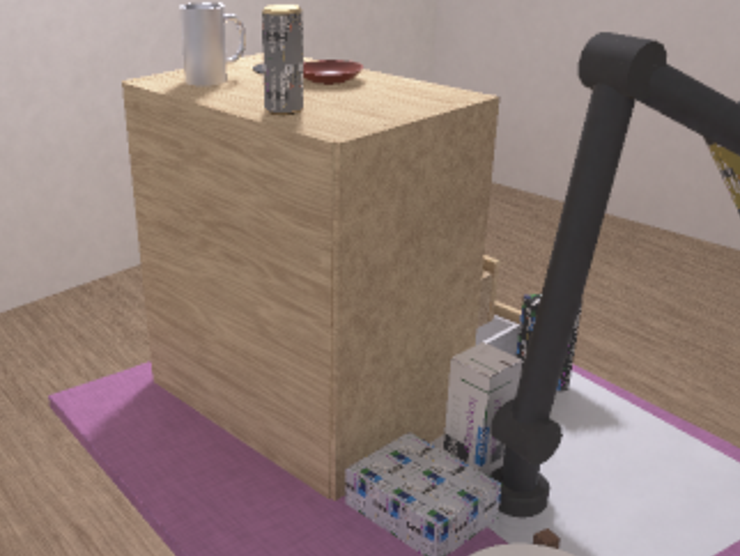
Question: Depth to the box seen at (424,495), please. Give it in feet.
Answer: 4.0 ft

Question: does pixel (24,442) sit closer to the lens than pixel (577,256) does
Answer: no

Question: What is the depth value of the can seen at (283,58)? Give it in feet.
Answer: 3.8 ft

